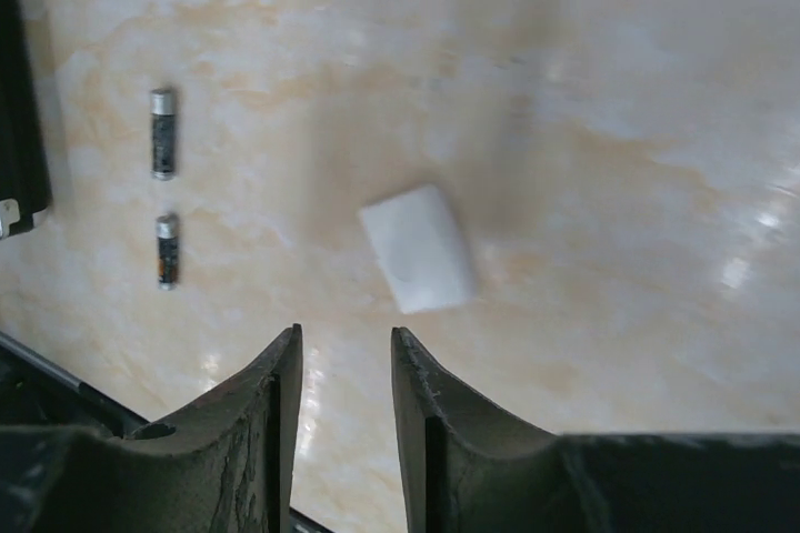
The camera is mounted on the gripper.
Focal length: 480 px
In the pointing direction, the distance still to close between the jaws and the battery located at (x=163, y=97) is 5in.
The side-to-side move that centers the gripper on the battery located at (x=163, y=97) is 3in to the left.
